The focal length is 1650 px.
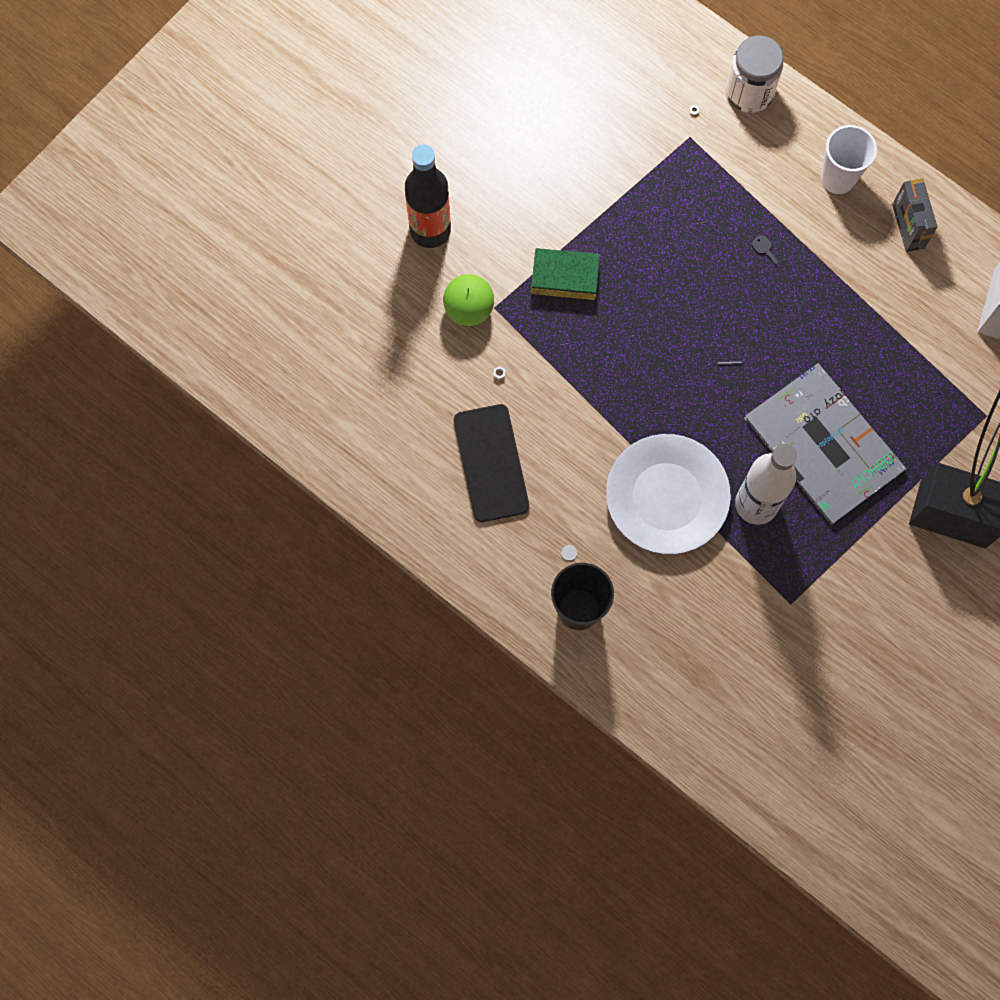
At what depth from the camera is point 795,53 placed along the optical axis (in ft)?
10.273

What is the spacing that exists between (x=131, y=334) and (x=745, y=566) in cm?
91.9

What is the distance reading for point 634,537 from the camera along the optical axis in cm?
224.0

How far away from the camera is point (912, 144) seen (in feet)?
10.110

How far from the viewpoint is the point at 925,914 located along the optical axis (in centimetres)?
212.9

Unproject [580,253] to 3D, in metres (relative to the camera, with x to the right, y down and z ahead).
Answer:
(0.114, -0.349, 2.339)

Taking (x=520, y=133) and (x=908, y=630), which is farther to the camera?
(x=520, y=133)

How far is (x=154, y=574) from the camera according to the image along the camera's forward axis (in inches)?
112.84

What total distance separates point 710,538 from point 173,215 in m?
0.899

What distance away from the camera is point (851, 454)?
7.475 feet

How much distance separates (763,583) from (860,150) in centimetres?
64.0

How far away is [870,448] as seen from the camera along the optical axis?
2.281 meters

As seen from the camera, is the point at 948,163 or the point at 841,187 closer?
the point at 841,187

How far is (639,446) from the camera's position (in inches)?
89.54

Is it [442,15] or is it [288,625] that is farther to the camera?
[288,625]

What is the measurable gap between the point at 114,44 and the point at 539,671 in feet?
5.356

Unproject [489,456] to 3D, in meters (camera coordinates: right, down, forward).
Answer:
(-0.014, -0.060, 2.282)
